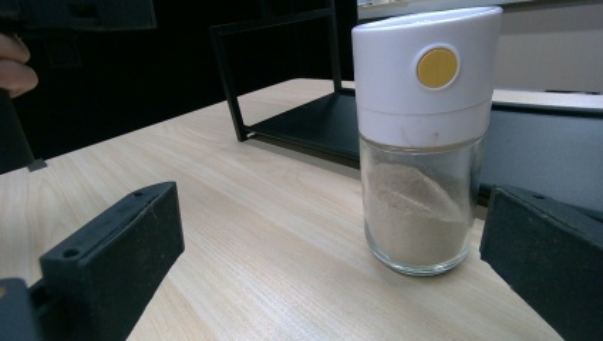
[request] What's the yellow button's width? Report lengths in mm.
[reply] About 14 mm.
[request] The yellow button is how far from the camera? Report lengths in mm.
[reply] Its depth is about 111 mm.
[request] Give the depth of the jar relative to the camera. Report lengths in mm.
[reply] Close to 126 mm.
